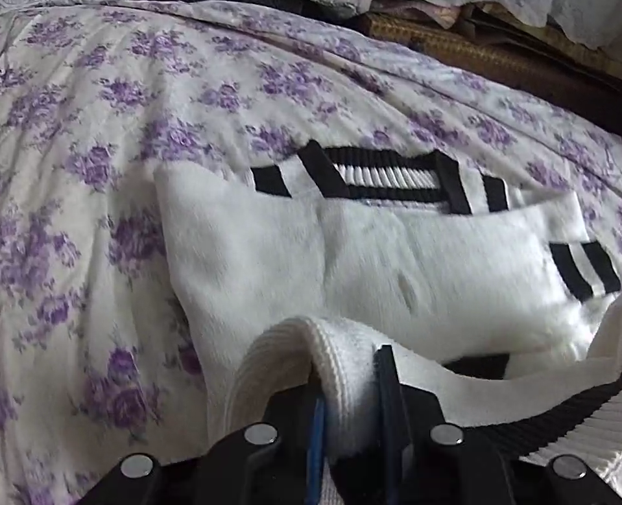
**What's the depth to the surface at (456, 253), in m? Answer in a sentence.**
The estimated depth of the surface at (456, 253) from the camera is 0.272 m.

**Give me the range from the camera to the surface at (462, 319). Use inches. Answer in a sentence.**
Seen from the camera, the surface at (462, 319) lies at a depth of 9.3 in.

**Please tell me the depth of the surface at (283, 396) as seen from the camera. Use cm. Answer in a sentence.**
The surface at (283, 396) has a depth from the camera of 9.6 cm.

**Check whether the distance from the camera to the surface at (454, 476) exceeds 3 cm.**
yes

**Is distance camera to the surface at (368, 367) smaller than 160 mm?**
yes

